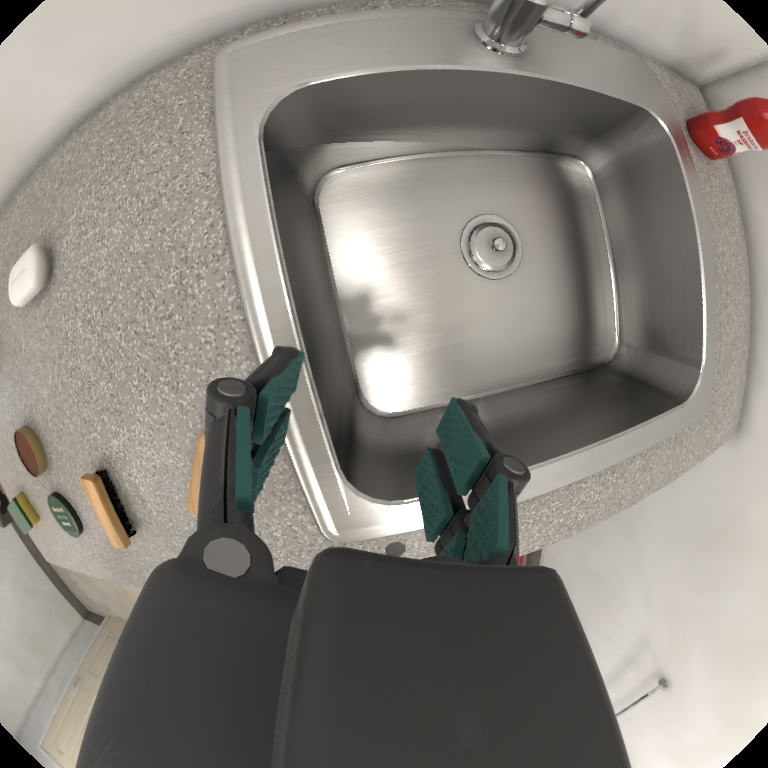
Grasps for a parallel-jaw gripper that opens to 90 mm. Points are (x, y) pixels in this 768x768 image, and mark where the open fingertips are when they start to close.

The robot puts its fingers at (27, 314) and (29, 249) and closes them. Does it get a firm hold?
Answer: Yes

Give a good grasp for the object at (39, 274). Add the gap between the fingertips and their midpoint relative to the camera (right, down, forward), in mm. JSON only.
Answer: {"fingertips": [[44, 233], [49, 295]], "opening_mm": 76, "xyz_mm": [-366, -130, 168]}

